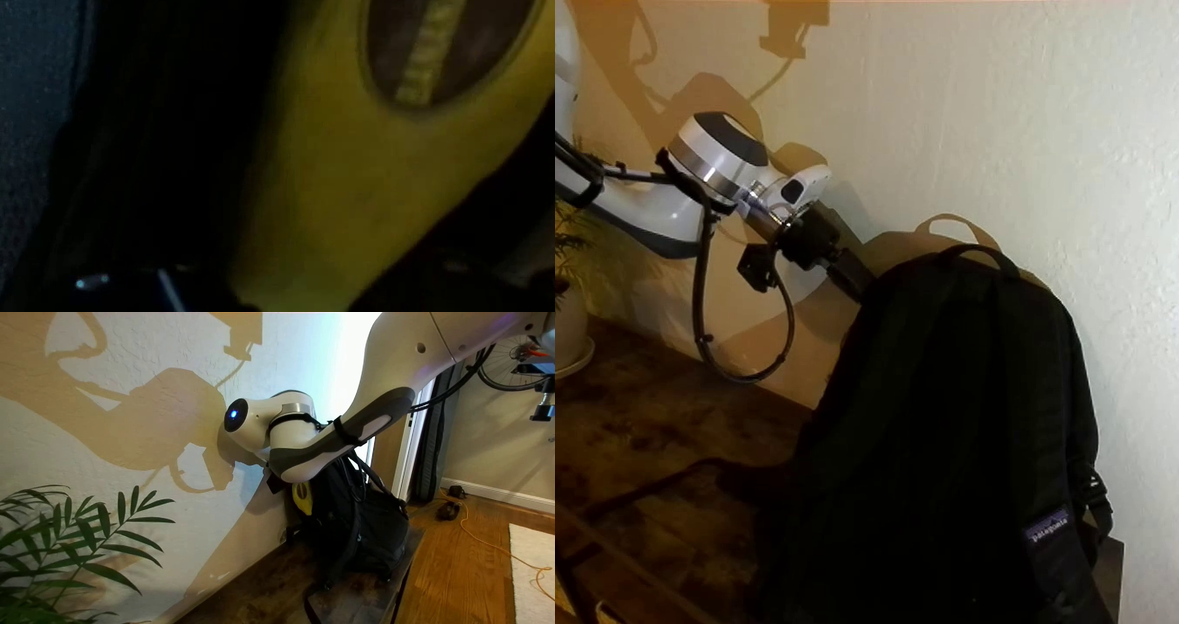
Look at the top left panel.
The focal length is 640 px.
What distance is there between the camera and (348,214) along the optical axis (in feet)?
0.43

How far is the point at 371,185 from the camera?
0.426ft

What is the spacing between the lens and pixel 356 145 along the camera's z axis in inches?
5.03

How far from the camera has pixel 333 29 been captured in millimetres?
122

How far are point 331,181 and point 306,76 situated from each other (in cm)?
2.1

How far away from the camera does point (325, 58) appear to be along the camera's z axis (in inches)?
4.88

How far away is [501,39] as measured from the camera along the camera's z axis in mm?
127

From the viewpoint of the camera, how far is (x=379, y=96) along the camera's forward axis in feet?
0.41

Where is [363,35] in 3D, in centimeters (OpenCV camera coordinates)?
(1.5, -2.2, 12.3)

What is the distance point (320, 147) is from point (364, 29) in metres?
0.02

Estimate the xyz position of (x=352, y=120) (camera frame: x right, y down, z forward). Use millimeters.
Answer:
(14, -7, 126)

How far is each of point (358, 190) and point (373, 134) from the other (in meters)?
0.01

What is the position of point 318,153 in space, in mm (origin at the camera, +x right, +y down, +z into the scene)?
(8, 0, 128)

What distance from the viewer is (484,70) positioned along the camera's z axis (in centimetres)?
12.8

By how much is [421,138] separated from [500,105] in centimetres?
1.6

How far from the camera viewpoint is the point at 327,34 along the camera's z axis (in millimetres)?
123
